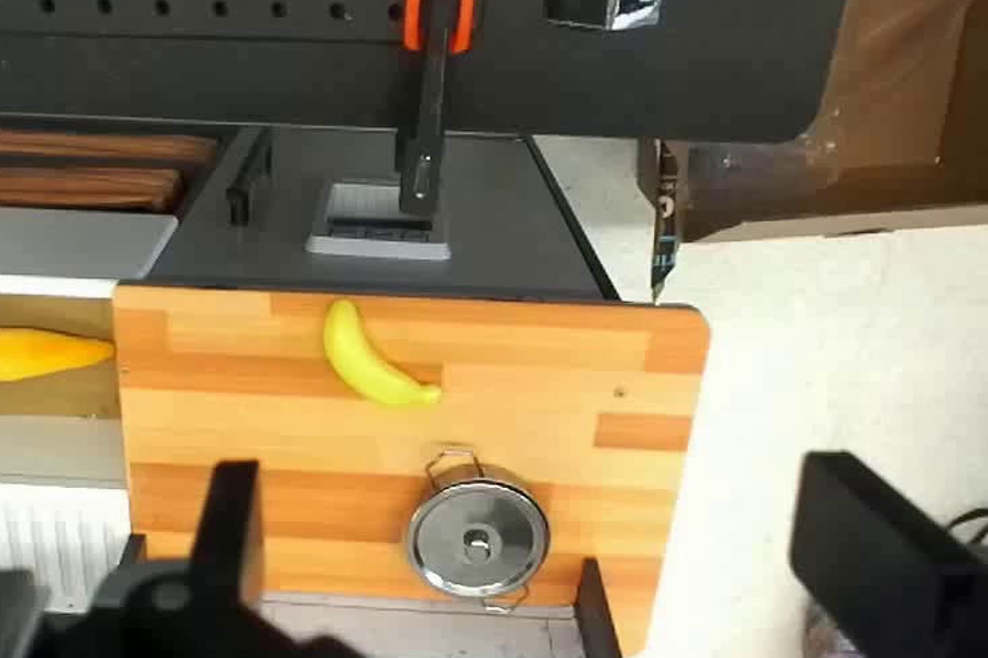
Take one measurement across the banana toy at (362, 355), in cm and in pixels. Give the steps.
True size ≈ 7.8 cm
Edges: (326, 320), (411, 403)
Apparent size = √((411 - 326)² + (403 - 320)²) = 119 px
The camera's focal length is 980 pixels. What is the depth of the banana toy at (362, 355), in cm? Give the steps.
Depth = focal length × true size / apparent size = 980 × 7.8 / 119 = 64.2 cm
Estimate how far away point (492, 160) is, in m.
1.03
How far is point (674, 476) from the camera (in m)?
0.69
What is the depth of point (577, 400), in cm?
66.7
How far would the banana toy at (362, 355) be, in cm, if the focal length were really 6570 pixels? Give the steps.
Depth = focal length × true size / apparent size = 6570 × 7.8 / 119 = 430.6 cm
